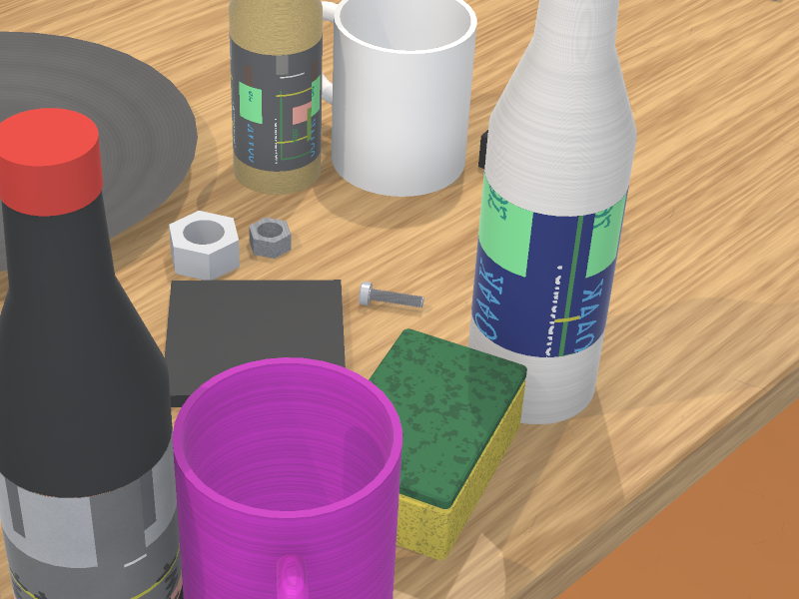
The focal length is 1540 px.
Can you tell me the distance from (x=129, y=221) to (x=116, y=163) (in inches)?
2.87

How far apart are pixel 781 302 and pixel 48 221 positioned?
437 millimetres

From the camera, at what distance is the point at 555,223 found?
0.617 m

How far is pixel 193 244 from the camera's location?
751 mm

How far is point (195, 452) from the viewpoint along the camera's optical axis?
0.535m

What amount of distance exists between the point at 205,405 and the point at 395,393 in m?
0.132

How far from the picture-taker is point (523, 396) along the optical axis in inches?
26.67

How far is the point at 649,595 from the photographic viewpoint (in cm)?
166.6

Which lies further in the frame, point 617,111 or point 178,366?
point 178,366

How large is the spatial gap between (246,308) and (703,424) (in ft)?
0.720

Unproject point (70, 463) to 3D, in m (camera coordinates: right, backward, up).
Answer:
(-0.102, -0.476, -0.051)

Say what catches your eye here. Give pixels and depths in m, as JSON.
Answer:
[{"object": "nut", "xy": [204, 246], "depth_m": 0.751}, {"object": "bottle", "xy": [77, 384], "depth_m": 0.465}]

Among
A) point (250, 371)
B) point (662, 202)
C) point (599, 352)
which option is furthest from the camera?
point (662, 202)

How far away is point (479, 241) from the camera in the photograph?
0.655 metres

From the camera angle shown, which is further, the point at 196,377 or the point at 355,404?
the point at 196,377

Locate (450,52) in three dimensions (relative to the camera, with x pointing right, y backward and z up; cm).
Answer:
(2.6, -77.4, 12.4)

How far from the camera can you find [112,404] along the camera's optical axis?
47.2cm

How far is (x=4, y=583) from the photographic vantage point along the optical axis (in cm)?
60.4
